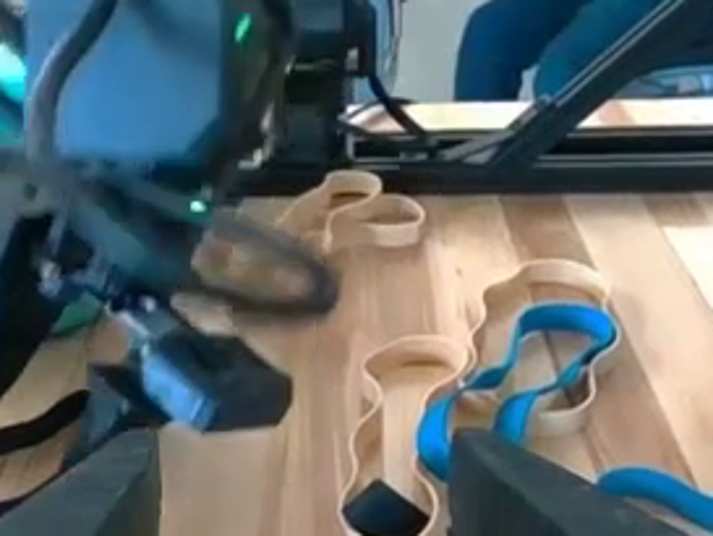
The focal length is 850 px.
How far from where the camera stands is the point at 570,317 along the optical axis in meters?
0.469

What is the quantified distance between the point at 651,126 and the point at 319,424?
0.409m

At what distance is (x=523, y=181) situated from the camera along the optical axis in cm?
62.2

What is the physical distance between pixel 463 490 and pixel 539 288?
0.413 m

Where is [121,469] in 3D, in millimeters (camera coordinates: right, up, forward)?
(-25, -22, 87)

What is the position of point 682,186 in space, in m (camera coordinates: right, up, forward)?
(0.222, 0.055, 0.627)

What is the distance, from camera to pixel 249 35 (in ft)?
0.792

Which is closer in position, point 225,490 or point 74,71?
point 74,71

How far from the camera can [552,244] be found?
1.842ft

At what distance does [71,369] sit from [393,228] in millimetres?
222

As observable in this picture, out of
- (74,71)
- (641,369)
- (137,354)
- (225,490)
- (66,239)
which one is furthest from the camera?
(641,369)

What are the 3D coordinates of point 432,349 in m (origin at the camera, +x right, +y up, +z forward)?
(0.037, -0.043, 0.447)

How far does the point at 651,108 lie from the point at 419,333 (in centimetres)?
40.8

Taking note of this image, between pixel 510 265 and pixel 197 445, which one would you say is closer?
pixel 197 445

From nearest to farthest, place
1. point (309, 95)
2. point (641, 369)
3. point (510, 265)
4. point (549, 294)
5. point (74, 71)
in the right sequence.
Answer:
1. point (74, 71)
2. point (641, 369)
3. point (549, 294)
4. point (510, 265)
5. point (309, 95)

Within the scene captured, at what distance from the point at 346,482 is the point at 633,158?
0.368 metres

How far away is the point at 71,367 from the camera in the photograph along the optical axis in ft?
1.435

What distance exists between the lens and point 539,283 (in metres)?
0.511

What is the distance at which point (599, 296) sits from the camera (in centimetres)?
49.8

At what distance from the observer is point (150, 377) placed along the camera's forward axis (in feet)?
0.925

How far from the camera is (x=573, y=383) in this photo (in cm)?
41.7

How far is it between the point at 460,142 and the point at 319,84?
0.415ft

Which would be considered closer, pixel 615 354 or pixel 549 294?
pixel 615 354
